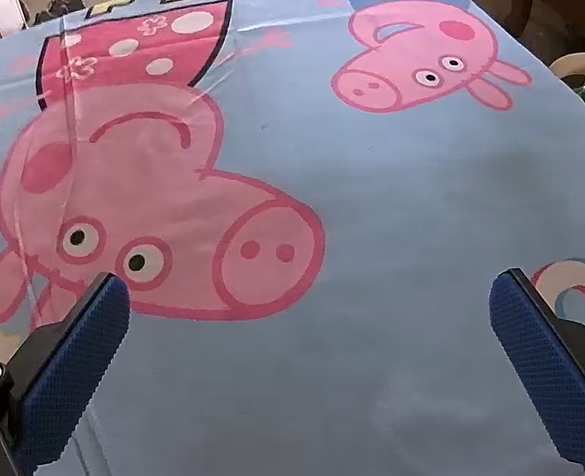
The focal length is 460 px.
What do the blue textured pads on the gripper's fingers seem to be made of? Rubber or soft plastic
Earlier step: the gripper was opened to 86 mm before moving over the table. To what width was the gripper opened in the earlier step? The gripper was opened to 86 mm.
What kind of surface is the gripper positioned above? A table with a printed cartoon cloth
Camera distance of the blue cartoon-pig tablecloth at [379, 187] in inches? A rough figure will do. 11
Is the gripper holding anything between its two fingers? No, it's empty.
